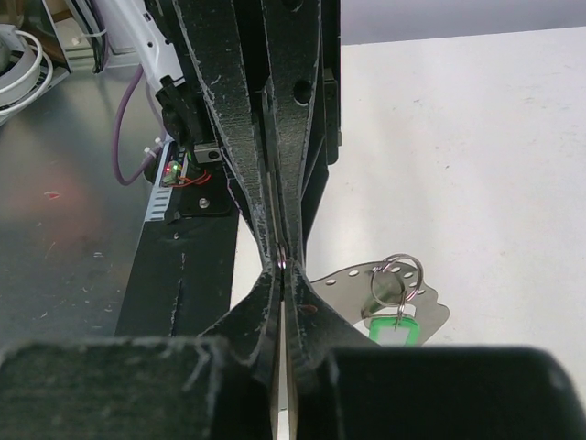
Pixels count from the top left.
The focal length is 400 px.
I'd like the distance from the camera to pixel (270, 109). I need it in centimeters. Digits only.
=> 16.6
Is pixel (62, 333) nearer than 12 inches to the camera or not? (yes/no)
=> No
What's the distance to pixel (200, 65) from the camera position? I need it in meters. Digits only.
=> 0.156
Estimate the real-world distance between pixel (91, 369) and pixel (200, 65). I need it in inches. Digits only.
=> 5.7
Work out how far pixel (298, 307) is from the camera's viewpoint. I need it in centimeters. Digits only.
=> 9.7
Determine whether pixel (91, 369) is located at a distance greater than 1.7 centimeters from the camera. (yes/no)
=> Yes
